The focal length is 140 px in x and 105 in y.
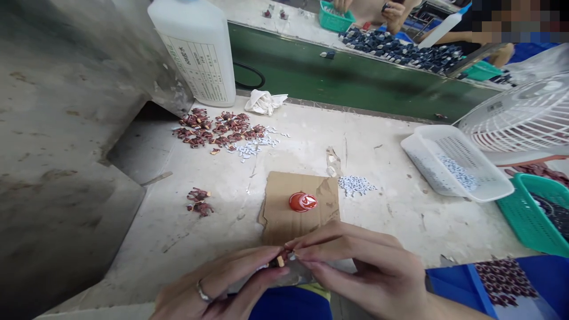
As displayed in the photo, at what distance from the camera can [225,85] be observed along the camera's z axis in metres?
0.223

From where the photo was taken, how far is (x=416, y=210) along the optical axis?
267mm

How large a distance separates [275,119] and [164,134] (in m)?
0.203

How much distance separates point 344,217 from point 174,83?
1.235ft

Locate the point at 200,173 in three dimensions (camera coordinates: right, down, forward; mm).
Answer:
(-127, 26, 215)

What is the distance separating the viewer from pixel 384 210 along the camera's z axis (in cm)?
25.0

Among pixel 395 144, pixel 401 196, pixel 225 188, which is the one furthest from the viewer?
pixel 395 144

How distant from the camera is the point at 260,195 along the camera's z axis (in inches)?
8.58

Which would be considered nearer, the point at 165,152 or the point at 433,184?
the point at 165,152

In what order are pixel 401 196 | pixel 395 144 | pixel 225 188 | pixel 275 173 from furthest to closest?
pixel 395 144
pixel 401 196
pixel 275 173
pixel 225 188

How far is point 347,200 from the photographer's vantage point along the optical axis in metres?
0.246

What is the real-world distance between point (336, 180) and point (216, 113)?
281 millimetres

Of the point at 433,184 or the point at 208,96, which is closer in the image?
the point at 208,96

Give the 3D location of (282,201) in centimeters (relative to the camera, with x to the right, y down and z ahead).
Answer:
(0.2, 8.5, 21.8)

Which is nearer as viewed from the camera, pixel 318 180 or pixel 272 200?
pixel 272 200

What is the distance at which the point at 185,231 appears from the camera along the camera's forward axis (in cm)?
17.8

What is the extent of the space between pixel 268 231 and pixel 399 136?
42.6 cm

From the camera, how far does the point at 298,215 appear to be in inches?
8.41

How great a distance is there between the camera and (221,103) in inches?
10.28

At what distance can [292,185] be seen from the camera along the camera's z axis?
0.775 feet

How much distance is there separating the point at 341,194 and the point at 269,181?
13.4cm

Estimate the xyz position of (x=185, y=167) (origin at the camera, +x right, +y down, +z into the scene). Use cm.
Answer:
(-14.8, 1.4, 21.4)

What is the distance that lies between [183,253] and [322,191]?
219 millimetres
